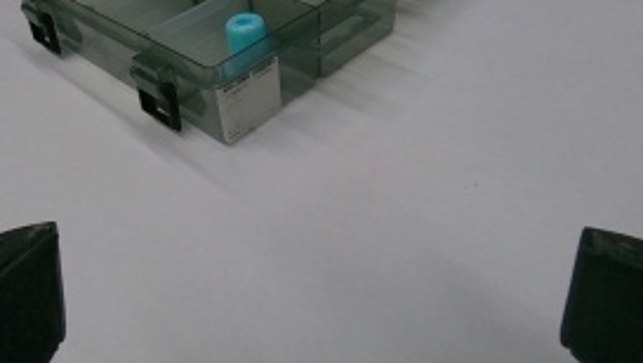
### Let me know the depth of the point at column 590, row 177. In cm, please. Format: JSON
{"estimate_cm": 20.7}

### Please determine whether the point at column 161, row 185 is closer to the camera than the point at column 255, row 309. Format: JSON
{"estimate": false}

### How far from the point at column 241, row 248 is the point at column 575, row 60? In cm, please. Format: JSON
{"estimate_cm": 18.8}

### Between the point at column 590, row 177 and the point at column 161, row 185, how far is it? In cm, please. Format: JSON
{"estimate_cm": 17.0}

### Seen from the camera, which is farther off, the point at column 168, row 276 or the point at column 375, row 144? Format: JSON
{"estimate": "point at column 375, row 144"}

